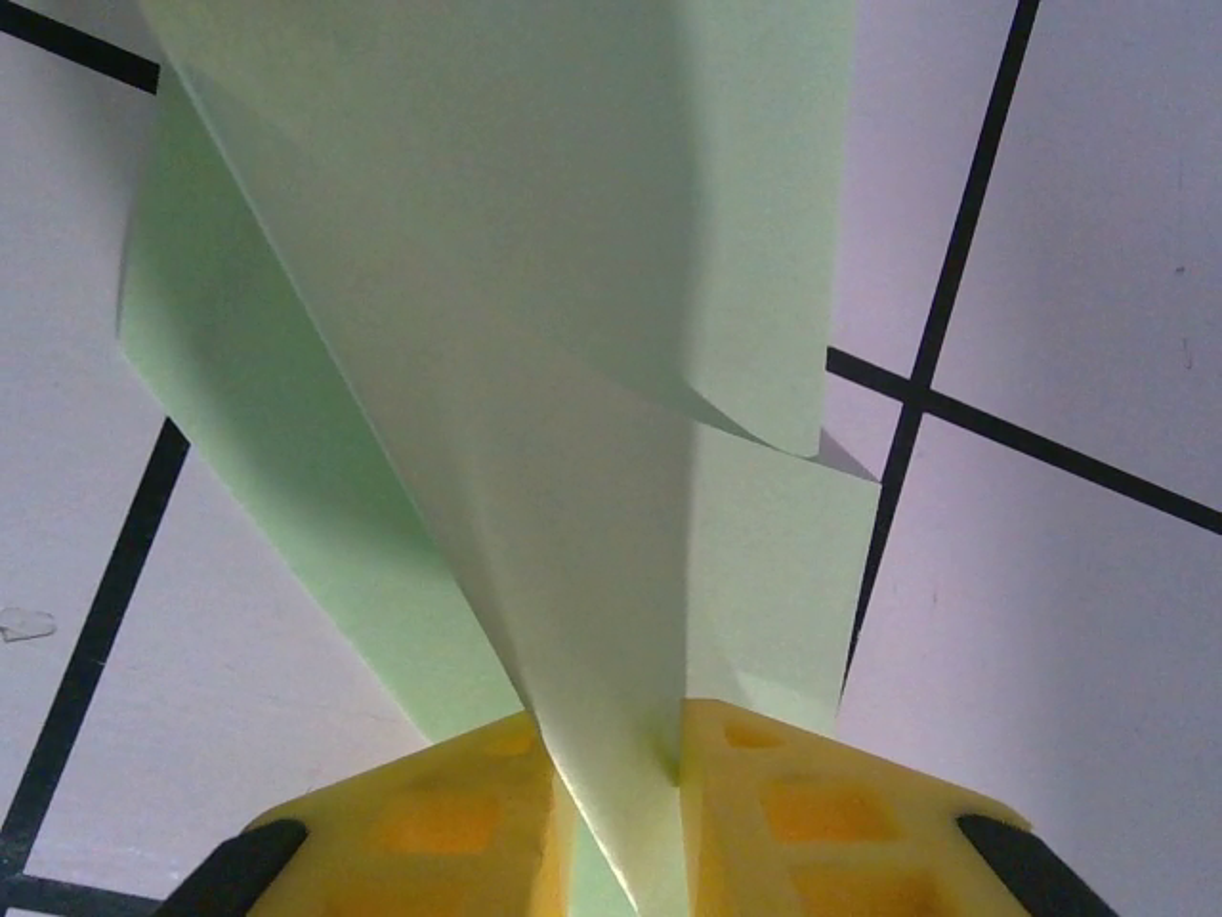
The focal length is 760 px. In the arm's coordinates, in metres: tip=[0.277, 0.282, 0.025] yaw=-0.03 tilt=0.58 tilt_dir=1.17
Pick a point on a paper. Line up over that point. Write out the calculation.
Paper: at (548, 224)
Going straight down, the gripper lands at: (605, 719)
Gap right in the image ≈ -0.007 m
Gap up in the image ≈ 0.070 m
Image right, in the arm's axes = (cos(yaw), sin(yaw)) = (cos(-0.03), sin(-0.03)) = (1.000, -0.030)
Image up, in the arm's axes = (-sin(yaw), cos(yaw)) = (0.030, 1.000)
Move = gap right * image right + gap up * image up = -0.007 * (1.000, -0.030) + 0.070 * (0.030, 1.000) = (-0.005, 0.070) m
New position = tip + move = (0.277, 0.282) + (-0.005, 0.070) = (0.272, 0.352) m
Distance to move = sqrt((-0.005)^2 + 0.070^2) = 0.070 m
Lined up already (within 0.02 m)? 0.070 >= 0.02, so no
